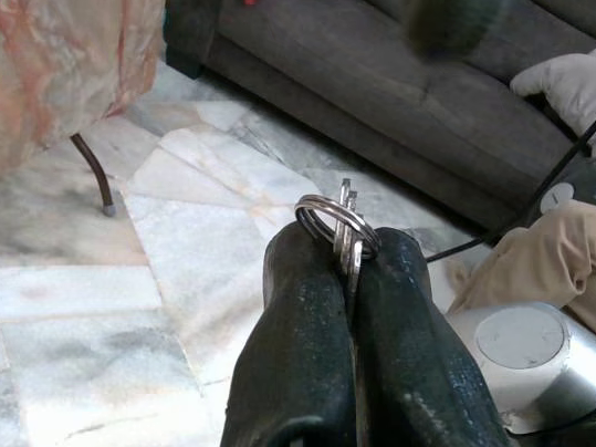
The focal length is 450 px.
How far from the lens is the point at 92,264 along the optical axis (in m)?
0.946

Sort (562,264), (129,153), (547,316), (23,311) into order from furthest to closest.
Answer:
1. (129,153)
2. (23,311)
3. (562,264)
4. (547,316)

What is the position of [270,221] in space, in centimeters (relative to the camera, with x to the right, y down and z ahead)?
(-8.1, -0.6, 127.0)

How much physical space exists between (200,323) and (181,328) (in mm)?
42

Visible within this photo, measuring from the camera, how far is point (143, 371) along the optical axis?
82.6cm

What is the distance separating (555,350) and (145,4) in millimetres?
982

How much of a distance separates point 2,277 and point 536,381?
3.049 ft

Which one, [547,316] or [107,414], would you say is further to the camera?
[107,414]

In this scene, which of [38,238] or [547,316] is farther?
[38,238]

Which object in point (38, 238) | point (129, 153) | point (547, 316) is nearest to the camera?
point (547, 316)

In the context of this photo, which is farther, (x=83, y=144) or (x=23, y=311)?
(x=83, y=144)

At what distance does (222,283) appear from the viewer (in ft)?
3.424

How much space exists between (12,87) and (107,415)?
556 millimetres

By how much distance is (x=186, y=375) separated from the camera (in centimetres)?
85.2

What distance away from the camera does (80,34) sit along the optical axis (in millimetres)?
801

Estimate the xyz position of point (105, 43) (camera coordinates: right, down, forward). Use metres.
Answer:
(-0.383, -0.358, 0.884)

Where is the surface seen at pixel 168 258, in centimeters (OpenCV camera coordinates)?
(-30.4, 8.1, 103.7)

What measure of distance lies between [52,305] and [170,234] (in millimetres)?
320

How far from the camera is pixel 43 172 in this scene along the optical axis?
1078 mm

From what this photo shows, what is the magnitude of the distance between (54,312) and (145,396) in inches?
9.51

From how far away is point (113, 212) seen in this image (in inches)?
42.18

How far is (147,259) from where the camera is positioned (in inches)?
39.81

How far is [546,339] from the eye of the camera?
0.892 feet
